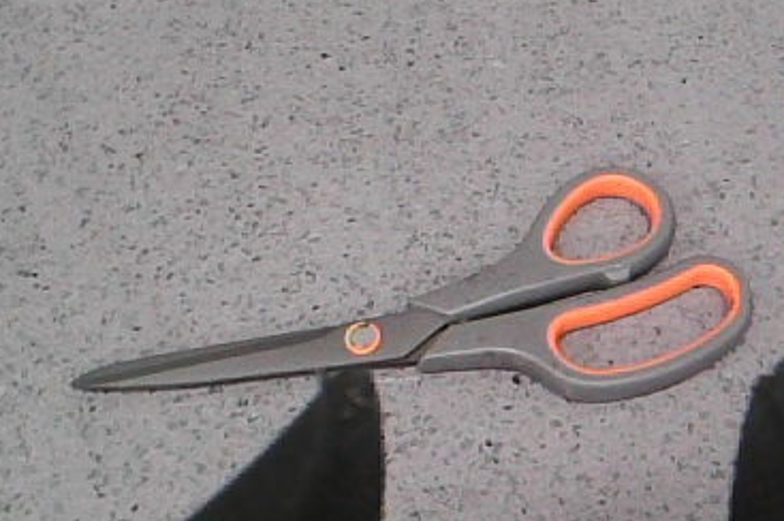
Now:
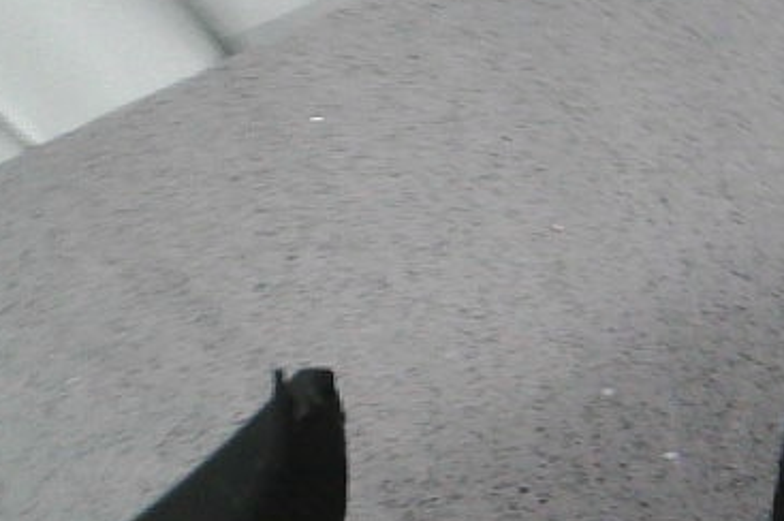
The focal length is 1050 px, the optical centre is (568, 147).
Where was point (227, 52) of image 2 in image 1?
out of view
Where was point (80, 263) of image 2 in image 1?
out of view
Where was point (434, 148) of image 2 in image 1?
out of view
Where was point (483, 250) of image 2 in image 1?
out of view
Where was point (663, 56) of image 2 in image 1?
out of view
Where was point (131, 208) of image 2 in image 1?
out of view
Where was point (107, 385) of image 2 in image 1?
out of view
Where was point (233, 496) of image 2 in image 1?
on the gripper
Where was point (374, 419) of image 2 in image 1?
out of view
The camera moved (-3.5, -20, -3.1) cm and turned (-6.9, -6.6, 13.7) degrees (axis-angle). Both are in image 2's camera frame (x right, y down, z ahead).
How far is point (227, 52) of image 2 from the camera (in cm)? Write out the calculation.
In image 1: out of view, so can't triangulate
Depth by eye ≈ 55.7 cm
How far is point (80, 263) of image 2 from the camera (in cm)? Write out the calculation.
In image 1: out of view, so can't triangulate
Depth by eye ≈ 50.2 cm
